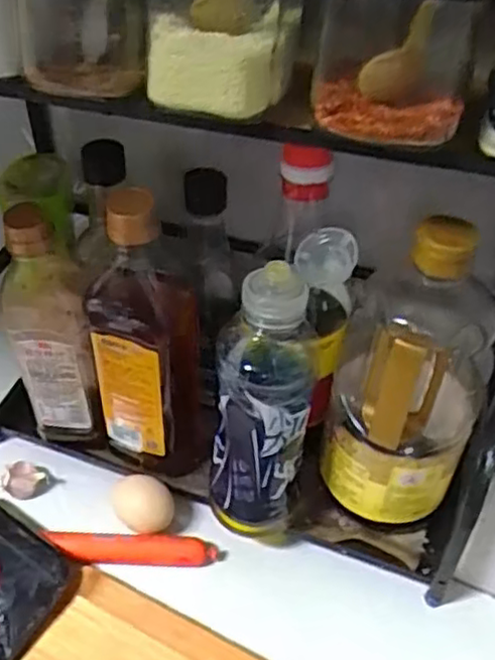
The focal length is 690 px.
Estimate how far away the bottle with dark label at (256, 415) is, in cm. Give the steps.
Edges: (271, 261), (256, 537)
True size ≈ 19.6 cm
Apparent size = √((271 - 256)² + (537 - 261)²) = 276 px
Depth = focal length · true size / apparent size = 690 · 19.6 / 276 = 49.0 cm
